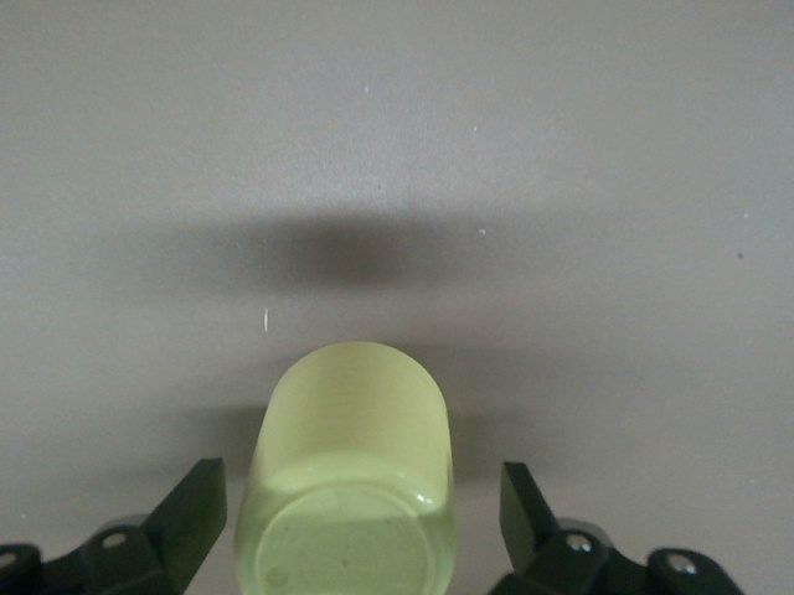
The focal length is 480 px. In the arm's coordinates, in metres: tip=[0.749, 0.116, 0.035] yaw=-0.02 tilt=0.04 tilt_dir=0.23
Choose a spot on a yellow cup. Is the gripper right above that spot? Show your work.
Yellow cup: at (354, 434)
Going straight down, the gripper lands at: (368, 474)
Gap right in the image ≈ -0.004 m
Gap up in the image ≈ 0.028 m
Image right, in the arm's axes = (cos(yaw), sin(yaw)) = (cos(-0.02), sin(-0.02)) = (1.000, -0.020)
Image up, in the arm's axes = (-sin(yaw), cos(yaw)) = (0.020, 1.000)
Move = gap right * image right + gap up * image up = -0.004 * (1.000, -0.020) + 0.028 * (0.020, 1.000) = (-0.003, 0.028) m
Goal = tip + move = (0.749, 0.116) + (-0.003, 0.028) = (0.746, 0.144) m
Length of the move = sqrt((-0.003)^2 + 0.028^2) = 0.028 m
Lined up (within 0.02 m)? 0.028 >= 0.02, so no
